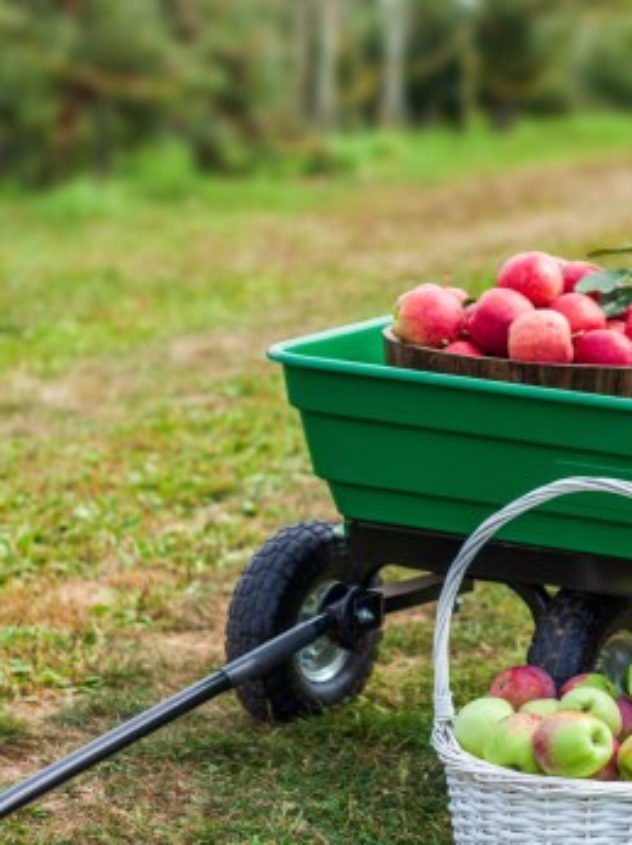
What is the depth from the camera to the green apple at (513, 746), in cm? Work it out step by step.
Opposite edges: (522, 711), (522, 772)
True size parallel to the image plane ≈ 10.6 cm
Size in pixels = 772 − 711 = 61 px
Focal length ≈ 1810 px
Depth = focal length × true size / size in pixels = 1810 × 10.6 / 61 = 314.5 cm
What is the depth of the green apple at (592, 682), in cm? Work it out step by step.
Opposite edges: (558, 692), (619, 693)
True size parallel to the image plane ≈ 11.4 cm
Size in pixels = √((619 − 558)² + (693 − 692)²) = 61 px
Depth = focal length × true size / size in pixels = 1810 × 11.4 / 61 = 338.3 cm
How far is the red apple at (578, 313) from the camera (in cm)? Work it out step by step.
Opposite edges: (565, 293), (595, 329)
True size parallel to the image plane ≈ 9.4 cm
Size in pixels = √((595 − 565)² + (329 − 293)²) = 47 px
Depth = focal length × true size / size in pixels = 1810 × 9.4 / 47 = 362.0 cm
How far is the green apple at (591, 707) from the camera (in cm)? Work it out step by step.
Opposite edges: (561, 697), (622, 730)
True size parallel to the image plane ≈ 12.6 cm
Size in pixels = √((622 − 561)² + (730 − 697)²) = 69 px
Depth = focal length × true size / size in pixels = 1810 × 12.6 / 69 = 330.5 cm
